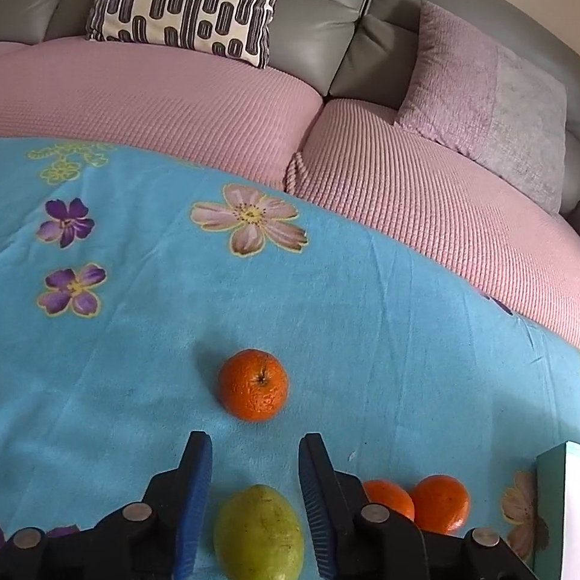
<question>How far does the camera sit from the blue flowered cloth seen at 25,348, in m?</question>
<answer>0.173</answer>
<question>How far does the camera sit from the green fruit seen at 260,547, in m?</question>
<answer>0.117</answer>
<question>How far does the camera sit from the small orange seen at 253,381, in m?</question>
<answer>0.177</answer>
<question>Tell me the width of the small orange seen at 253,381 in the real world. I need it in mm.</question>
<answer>35</answer>
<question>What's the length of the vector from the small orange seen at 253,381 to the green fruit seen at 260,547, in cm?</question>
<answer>8.1</answer>
